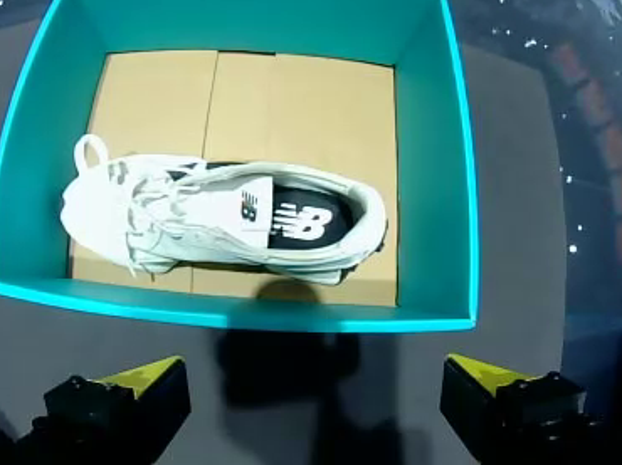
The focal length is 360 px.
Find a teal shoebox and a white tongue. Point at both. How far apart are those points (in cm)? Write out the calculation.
Teal shoebox: pixel (197, 4), depth ≈ 28.4 cm
White tongue: pixel (237, 205), depth ≈ 25.4 cm
Offset in the image plane ≈ 21.5 cm
Depth offset = 28.4 − 25.4 = 3.0 cm
Distance = √(offset in the image plane² + depth offset²) = √(21.5² + 3.0²) = 21.7 cm
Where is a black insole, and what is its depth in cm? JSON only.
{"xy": [310, 219], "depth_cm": 30.5}
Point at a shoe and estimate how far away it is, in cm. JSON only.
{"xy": [152, 214], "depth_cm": 24.5}
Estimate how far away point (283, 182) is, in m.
0.291
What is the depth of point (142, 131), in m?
0.340
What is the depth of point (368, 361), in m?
0.357
